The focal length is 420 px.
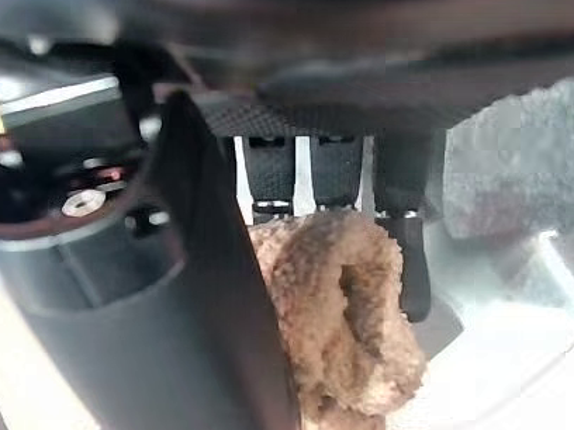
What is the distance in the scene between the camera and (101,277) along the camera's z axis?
0.066m

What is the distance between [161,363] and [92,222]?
1.22 inches

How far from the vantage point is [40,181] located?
0.068 metres

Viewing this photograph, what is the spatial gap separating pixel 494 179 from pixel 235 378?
278 millimetres

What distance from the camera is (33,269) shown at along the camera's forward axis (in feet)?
0.203

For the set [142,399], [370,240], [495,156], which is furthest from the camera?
[495,156]

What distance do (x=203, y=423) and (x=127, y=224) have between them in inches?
1.89

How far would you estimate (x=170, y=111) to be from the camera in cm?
6.5

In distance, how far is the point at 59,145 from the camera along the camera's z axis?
0.067m

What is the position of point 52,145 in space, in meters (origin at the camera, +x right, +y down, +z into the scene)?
(-0.036, -0.010, 0.067)

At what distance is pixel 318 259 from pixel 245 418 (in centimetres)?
4.2

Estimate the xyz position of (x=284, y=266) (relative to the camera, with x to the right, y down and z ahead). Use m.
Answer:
(-0.001, 0.013, 0.108)

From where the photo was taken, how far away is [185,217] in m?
0.070

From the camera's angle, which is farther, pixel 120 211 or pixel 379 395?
pixel 379 395

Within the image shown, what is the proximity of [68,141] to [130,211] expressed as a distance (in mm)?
16

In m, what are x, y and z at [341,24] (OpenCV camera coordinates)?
(0.007, -0.023, 0.054)

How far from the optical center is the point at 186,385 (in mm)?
81

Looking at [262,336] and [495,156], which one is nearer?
[262,336]

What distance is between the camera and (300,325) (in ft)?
0.355

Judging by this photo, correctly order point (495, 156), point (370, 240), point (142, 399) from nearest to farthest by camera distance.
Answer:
point (142, 399) < point (370, 240) < point (495, 156)

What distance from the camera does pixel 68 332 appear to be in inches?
2.84

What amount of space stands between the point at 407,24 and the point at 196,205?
0.136 ft

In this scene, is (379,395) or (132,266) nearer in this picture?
(132,266)
